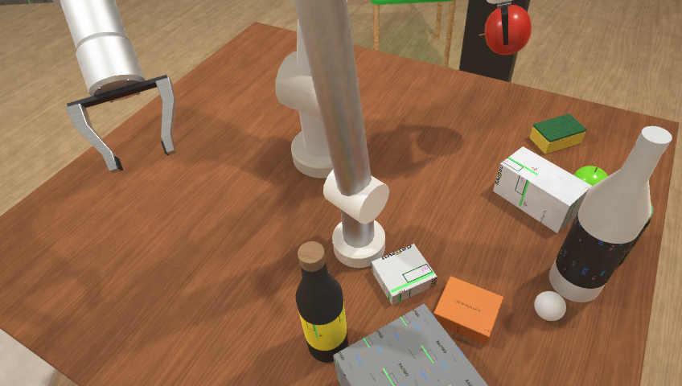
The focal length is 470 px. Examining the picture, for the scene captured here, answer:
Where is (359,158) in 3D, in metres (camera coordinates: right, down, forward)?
(0.024, -0.045, 0.617)

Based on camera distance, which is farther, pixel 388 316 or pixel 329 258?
pixel 329 258

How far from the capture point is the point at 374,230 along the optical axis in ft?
2.593

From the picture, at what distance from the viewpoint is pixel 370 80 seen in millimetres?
1148

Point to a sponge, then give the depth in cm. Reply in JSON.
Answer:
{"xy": [557, 133], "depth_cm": 91.9}

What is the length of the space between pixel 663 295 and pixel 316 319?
5.265ft

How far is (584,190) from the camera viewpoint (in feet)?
2.528

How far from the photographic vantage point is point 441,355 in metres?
0.591

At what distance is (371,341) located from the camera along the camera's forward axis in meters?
0.610

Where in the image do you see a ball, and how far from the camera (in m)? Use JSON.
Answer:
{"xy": [550, 305], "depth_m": 0.673}

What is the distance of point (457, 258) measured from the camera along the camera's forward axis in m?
0.784

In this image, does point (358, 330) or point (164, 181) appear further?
point (164, 181)

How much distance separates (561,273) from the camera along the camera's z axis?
0.702m

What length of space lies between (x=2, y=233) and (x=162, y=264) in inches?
13.35

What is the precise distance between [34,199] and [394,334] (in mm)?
775

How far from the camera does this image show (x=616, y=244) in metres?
0.606

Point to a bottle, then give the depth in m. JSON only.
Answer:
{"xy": [320, 305], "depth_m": 0.568}

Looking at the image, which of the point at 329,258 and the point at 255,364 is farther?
the point at 329,258

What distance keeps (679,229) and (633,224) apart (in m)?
1.598

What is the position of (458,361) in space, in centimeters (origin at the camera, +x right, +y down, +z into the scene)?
(14.7, 21.0, 58.5)
